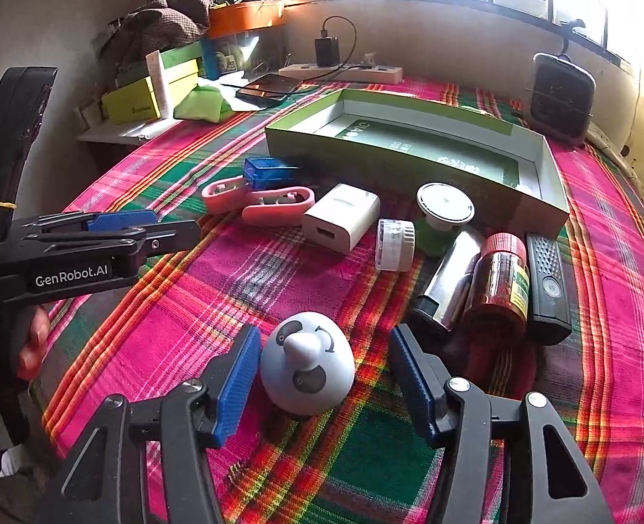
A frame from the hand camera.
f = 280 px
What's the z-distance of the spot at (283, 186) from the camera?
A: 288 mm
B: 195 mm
B: 195 mm

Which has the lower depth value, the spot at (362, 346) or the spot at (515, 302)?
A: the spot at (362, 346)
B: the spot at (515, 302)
B: the spot at (515, 302)

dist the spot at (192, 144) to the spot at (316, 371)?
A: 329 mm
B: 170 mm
A: 329 mm

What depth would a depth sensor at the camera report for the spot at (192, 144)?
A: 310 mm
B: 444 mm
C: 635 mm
A: 310 mm

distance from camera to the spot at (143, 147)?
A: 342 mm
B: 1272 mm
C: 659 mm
A: 342 mm

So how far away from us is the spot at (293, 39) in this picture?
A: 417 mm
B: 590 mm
B: 590 mm

